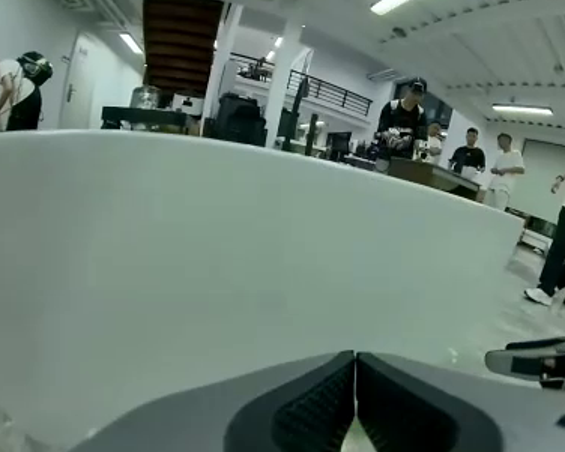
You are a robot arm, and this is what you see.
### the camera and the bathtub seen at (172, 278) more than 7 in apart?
Yes.

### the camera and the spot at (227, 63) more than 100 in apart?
Yes.

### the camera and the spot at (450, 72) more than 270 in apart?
No.

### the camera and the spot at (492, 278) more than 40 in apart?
No.

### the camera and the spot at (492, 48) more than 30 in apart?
Yes.

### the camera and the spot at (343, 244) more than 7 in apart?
Yes.

